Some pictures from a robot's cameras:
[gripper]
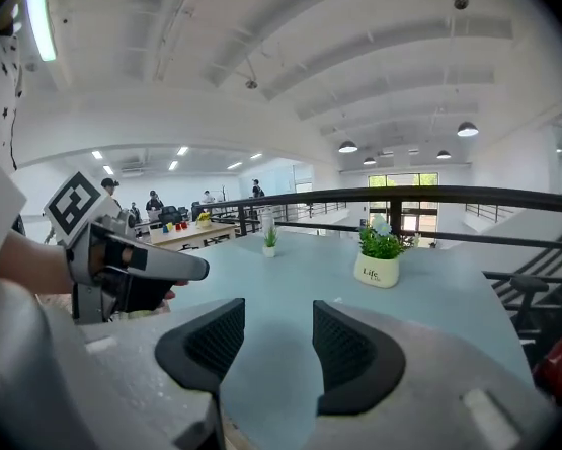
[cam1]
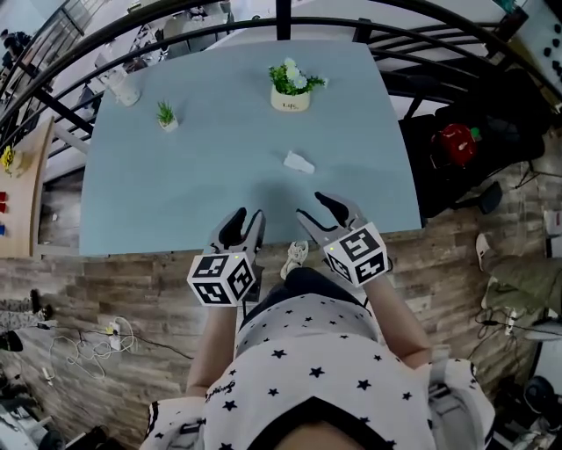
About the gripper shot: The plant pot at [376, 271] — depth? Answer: approx. 0.35m
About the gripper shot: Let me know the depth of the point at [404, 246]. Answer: approx. 0.32m
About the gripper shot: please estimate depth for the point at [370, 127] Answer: approx. 4.05m
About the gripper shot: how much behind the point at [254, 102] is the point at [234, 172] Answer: approx. 2.25m
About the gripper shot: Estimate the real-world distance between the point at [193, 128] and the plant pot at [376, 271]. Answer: approx. 3.35m
